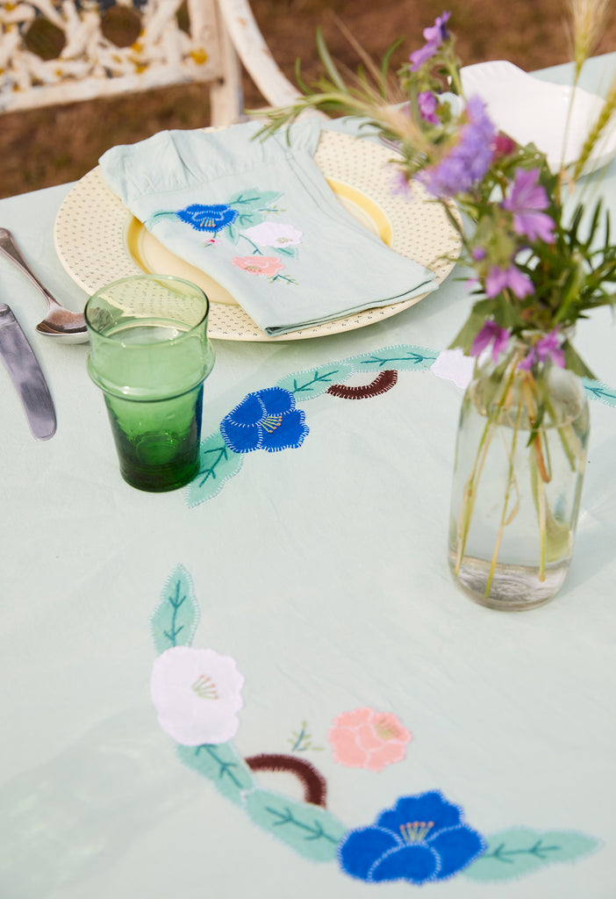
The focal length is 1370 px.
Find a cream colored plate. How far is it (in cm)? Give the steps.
Position in the image: (352, 182)
Opposite edges: (58, 250), (449, 225)
Size in pixels = √((449 - 58)² + (250 - 225)²) = 392 px
True size ≈ 26.4 cm
Depth = focal length · true size / size in pixels = 1370 · 26.4 / 392 = 92.3 cm
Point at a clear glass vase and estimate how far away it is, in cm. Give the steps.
Position in the image: (517, 481)
Opposite edges: (504, 608), (526, 346)
Size in pixels = √((526 - 504)² + (608 - 346)²) = 263 px
True size ≈ 12.9 cm
Depth = focal length · true size / size in pixels = 1370 · 12.9 / 263 = 67.2 cm
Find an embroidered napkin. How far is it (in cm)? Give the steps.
Position in the image: (261, 222)
Opposite edges: (116, 147), (410, 298)
Size in pixels = √((410 - 116)² + (298 - 147)²) = 331 px
True size ≈ 22.1 cm
Depth = focal length · true size / size in pixels = 1370 · 22.1 / 331 = 91.5 cm
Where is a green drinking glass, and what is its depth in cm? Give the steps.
Position in the image: (152, 374)
Opposite edges: (143, 275), (162, 489)
Size in pixels = √((162 - 143)² + (489 - 275)²) = 215 px
True size ≈ 11.8 cm
Depth = focal length · true size / size in pixels = 1370 · 11.8 / 215 = 75.2 cm
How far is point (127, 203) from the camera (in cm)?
93.0
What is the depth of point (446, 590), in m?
0.718
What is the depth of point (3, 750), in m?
0.654
